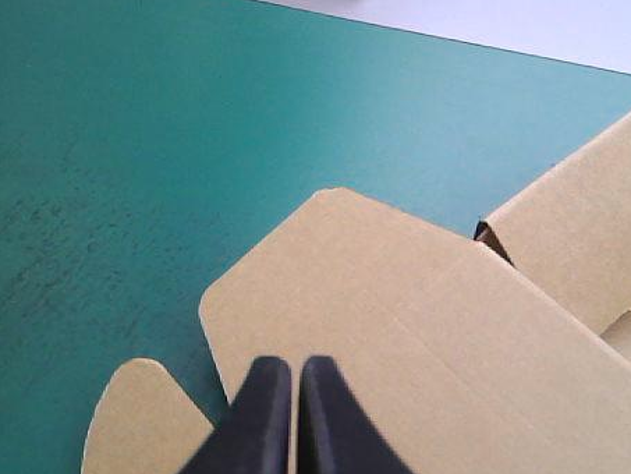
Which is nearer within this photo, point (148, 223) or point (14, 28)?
point (148, 223)

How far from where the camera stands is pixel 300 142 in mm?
587

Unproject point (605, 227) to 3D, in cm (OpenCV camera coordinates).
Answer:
(18.8, -0.6, 45.9)

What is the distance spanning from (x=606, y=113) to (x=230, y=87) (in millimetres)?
334

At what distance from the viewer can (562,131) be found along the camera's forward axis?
601mm

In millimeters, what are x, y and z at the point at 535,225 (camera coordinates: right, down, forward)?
(137, -8, 439)

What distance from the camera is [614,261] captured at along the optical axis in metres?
0.460

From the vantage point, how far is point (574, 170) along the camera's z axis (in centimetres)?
45.6

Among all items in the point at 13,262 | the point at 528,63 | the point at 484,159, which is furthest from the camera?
the point at 528,63

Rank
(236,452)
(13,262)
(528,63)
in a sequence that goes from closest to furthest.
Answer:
(236,452), (13,262), (528,63)

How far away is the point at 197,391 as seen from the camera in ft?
1.463

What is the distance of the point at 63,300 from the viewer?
0.484 m

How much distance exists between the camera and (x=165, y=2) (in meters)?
0.707

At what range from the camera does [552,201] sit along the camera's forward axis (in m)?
0.446

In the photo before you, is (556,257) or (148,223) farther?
(148,223)

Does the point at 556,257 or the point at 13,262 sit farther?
the point at 13,262

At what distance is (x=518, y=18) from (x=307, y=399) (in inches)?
74.24

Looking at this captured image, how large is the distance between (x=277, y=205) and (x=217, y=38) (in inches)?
8.84

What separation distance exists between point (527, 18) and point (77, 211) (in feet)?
5.160

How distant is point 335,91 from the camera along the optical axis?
629 mm

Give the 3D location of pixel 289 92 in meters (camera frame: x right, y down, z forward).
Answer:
(-0.024, -0.132, 0.626)

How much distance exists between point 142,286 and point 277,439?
41.9cm

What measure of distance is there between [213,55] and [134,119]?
109 millimetres
